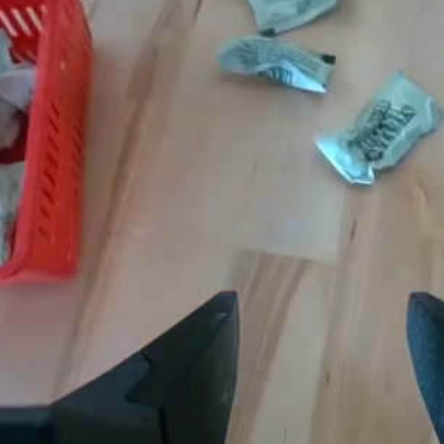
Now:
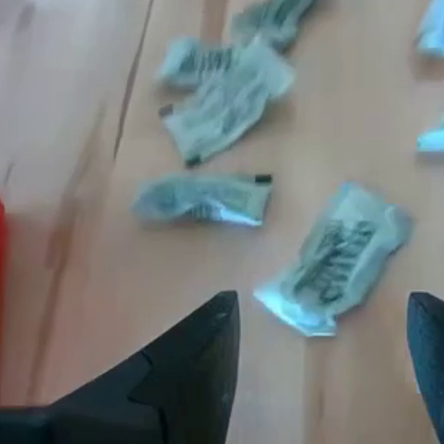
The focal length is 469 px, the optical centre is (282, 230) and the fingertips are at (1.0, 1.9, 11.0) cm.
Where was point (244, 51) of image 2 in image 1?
out of view
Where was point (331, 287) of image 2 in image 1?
[373, 150]
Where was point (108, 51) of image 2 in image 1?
out of view
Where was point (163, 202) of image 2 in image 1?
[245, 58]
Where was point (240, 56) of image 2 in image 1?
out of view
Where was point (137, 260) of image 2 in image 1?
[213, 103]
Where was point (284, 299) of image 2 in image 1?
[339, 149]
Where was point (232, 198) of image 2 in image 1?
[306, 66]
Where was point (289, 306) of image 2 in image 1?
[341, 155]
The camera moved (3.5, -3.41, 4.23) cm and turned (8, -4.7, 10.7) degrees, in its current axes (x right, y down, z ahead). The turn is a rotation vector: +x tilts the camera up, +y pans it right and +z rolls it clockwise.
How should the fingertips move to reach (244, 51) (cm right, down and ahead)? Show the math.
Same point in image 1: out of view, so can't triangulate
Depth by eye: about 21.0 cm
Right of the camera = (x - centre x) * depth / focal length = (244 - 282) * 21.0 / 469 = -1.7 cm
Down from the camera = (y - centre y) * depth / focal length = (51 - 230) * 21.0 / 469 = -8.0 cm
From the fingertips = (right, down, depth) - fingertips = (-1.7, -8.0, 21.0) - (1.0, 1.9, 11.0) = (-2.7, -9.9, 10.0) cm
Between the fingers? no
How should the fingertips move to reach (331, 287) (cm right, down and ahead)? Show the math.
Same point in image 1: (373, 150)
Lens distortion: small
Corrected for the turn = (373, 150) rotated by (-8, 4.7, -10.7) degrees = (401, 196)
Disparity in y = 196 - 287 = -91 px
Pixels from centre = 196 - 230 = -34 px
Depth = (focal length * move down - pixels from centre * move ahead) / disparity = (469 * (-3.41) - (-34) * 4.23) / (-91) = (-1599.29 - (-143.82)) / (-91) = -1455.47 / (-91) = 16.0 cm
Right of the camera = (x - centre x) * depth / focal length = (331 - 282) * 16.0 / 469 = 1.7 cm
Down from the camera = (y - centre y) * depth / focal length = (287 - 230) * 16.0 / 469 = 1.9 cm
From the fingertips = (right, down, depth) - fingertips = (1.7, 1.9, 16.0) - (1.0, 1.9, 11.0) = (0.7, 0.0, 5.0) cm
Between the fingers? no
